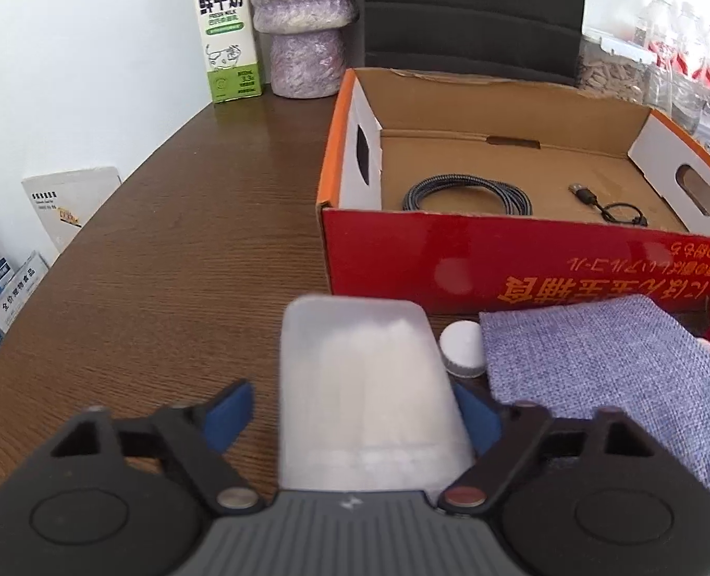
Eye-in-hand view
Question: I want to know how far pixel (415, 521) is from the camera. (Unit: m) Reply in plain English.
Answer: Pixel (415, 521) appears at a camera distance of 0.053 m.

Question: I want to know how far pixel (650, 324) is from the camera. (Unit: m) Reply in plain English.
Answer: Pixel (650, 324) appears at a camera distance of 0.158 m.

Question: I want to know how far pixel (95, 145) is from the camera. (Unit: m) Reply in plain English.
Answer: Pixel (95, 145) appears at a camera distance of 0.685 m.

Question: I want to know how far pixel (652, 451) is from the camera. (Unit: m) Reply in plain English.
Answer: Pixel (652, 451) appears at a camera distance of 0.063 m.

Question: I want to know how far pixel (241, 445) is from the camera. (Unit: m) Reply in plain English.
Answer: Pixel (241, 445) appears at a camera distance of 0.164 m.

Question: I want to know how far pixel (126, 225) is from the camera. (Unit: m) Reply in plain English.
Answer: Pixel (126, 225) appears at a camera distance of 0.293 m.

